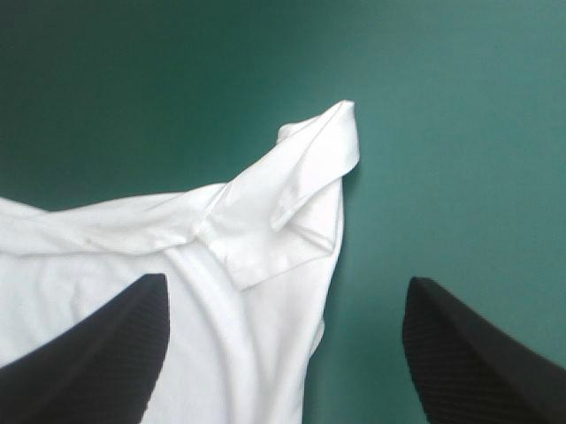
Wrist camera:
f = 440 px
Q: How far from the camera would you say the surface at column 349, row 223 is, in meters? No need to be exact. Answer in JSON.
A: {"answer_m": 0.36}
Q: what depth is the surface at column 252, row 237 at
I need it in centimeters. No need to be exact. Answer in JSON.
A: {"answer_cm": 37}
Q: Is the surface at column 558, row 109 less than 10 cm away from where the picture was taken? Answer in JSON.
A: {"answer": false}
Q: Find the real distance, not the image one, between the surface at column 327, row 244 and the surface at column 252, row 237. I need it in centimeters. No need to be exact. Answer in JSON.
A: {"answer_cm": 6}
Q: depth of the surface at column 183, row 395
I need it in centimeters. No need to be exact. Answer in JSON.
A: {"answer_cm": 35}
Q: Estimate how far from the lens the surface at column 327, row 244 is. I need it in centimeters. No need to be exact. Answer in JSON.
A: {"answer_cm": 36}
